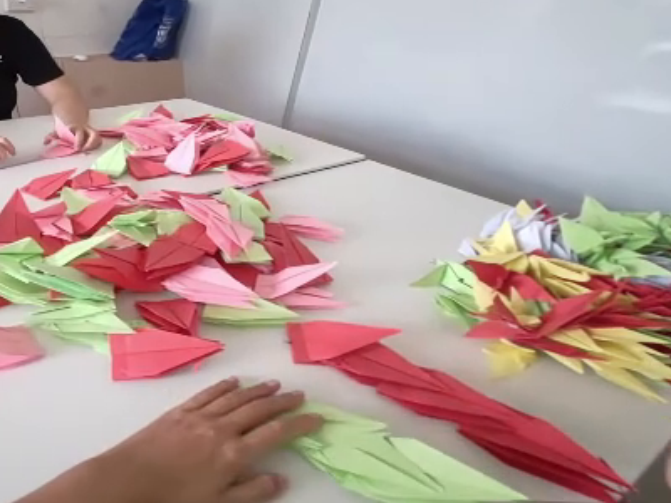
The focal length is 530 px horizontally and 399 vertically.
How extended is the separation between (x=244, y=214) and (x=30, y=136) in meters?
0.511

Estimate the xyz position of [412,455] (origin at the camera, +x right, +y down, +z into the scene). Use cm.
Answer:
(4.5, 19.1, 45.7)

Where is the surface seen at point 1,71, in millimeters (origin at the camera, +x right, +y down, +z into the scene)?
(-761, -560, 1034)

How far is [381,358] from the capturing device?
0.582m

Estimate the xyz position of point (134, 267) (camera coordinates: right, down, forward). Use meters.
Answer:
(-0.214, 0.028, 0.562)

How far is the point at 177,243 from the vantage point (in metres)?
0.635

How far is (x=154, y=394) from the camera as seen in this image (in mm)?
463

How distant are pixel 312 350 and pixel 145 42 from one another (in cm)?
218.4

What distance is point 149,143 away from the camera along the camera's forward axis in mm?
956

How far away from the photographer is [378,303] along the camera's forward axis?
0.677 meters

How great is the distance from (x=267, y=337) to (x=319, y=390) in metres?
0.084

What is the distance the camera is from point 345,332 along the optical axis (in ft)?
1.949

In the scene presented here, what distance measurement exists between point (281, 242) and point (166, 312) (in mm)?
214

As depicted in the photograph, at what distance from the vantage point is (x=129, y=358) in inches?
18.98

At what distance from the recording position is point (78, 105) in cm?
108.9

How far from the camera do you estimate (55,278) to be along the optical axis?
520 millimetres
